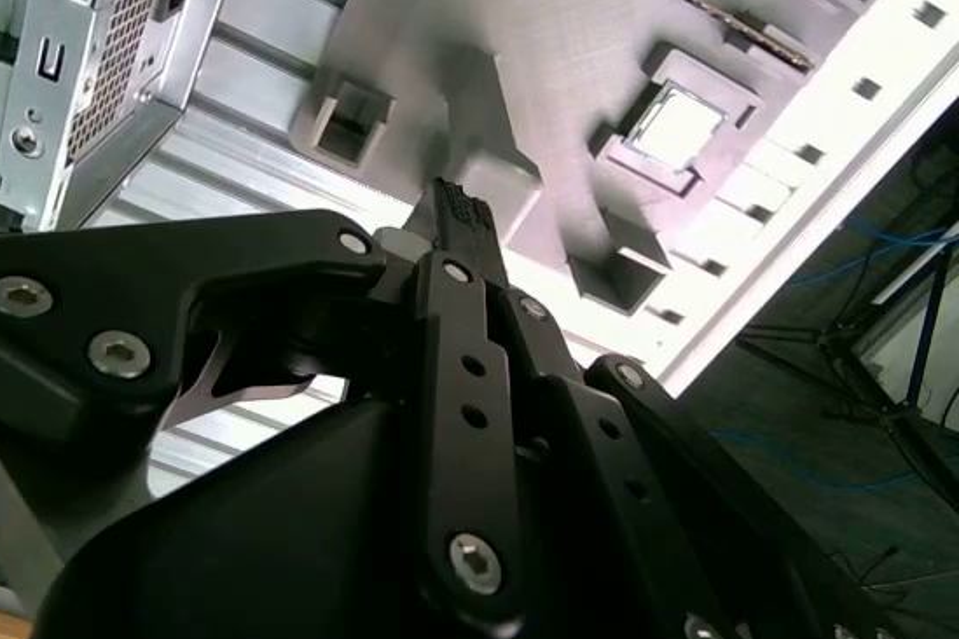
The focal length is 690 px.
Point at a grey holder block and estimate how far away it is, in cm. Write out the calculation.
Location: (619, 283)
Edge pixels: (595, 301), (644, 229)
Span in pixels = √((644 - 595)² + (301 - 229)²) = 87 px
Actual span ≈ 4.9 cm
Distance = focal length × actual span / span in pixels = 690 × 4.9 / 87 = 38.9 cm
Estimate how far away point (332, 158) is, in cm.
32.8
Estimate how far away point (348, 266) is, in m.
0.111
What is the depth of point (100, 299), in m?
0.080
